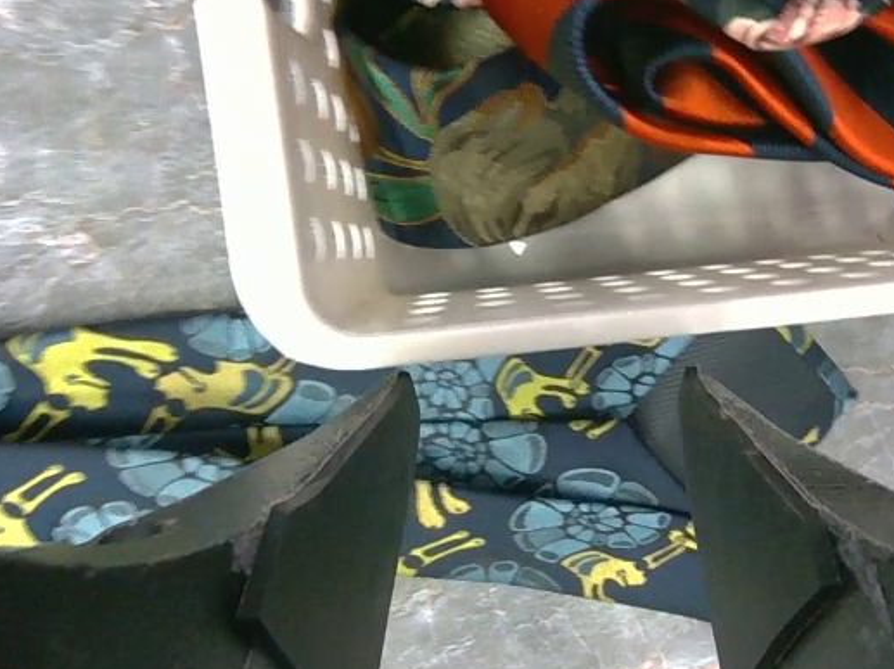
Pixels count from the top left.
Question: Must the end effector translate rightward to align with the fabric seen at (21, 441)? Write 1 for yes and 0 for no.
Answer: 0

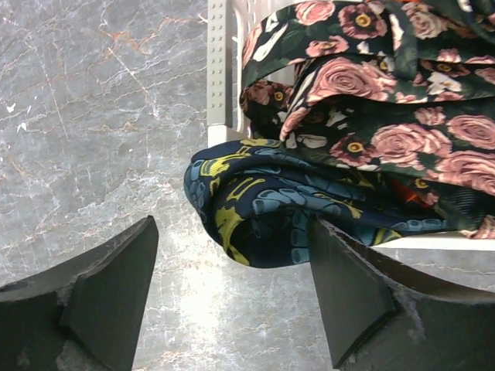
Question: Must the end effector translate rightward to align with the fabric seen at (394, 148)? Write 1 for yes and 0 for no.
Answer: 1

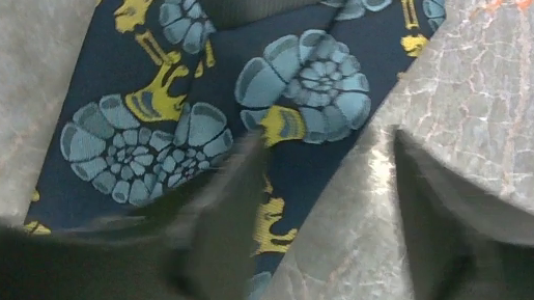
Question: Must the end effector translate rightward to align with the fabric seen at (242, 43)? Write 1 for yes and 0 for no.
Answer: 0

